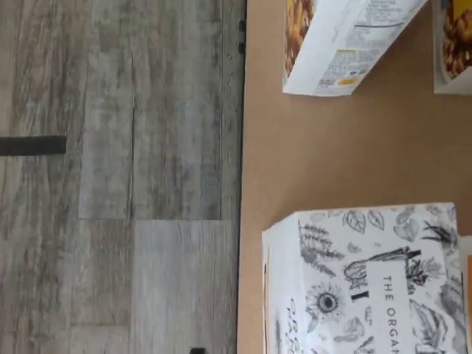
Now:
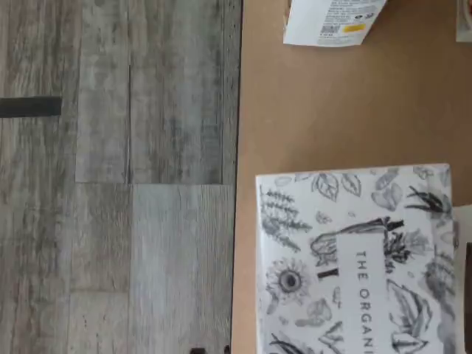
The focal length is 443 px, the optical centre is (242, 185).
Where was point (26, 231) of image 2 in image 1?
[27, 267]
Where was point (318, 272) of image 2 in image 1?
[351, 294]
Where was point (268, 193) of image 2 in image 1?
[305, 227]
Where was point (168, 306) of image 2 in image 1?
[168, 339]
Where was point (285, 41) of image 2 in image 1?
[284, 91]
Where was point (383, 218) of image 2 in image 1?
[403, 248]
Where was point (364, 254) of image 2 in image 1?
[390, 278]
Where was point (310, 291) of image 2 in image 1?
[345, 311]
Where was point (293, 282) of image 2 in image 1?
[330, 303]
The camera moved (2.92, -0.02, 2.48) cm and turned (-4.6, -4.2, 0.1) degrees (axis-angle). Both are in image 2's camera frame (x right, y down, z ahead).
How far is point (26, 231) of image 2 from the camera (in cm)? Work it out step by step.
Match in image 1: (27, 267)
Lens distortion: small
With the camera's turn undone = (27, 267) rotated by (4.6, 4.2, -0.1) degrees = (68, 229)
Disparity in x = 68 − 26 = 42 px
Pixels from centre = 68 − 242 = -174 px
Depth = (focal length × move right − pixels from centre × move ahead) ÷ disparity = (443 × 2.92 − (-174) × 2.48) ÷ 42 = (1293.56 − (-431.52)) ÷ 42 = 1725.08 ÷ 42 = 41.1 cm
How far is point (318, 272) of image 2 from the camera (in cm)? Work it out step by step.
Match in image 1: (351, 294)
Lens distortion: small
With the camera's turn undone = (351, 294) rotated by (4.6, 4.2, -0.1) degrees = (384, 259)
Disparity in x = 384 − 318 = 66 px
Pixels from centre = 384 − 242 = 142 px
Depth = (focal length × move right − pixels from centre × move ahead) ÷ disparity = (443 × 2.92 − 142 × 2.48) ÷ 66 = (1293.56 − 352.16) ÷ 66 = 941.4 ÷ 66 = 14.3 cm
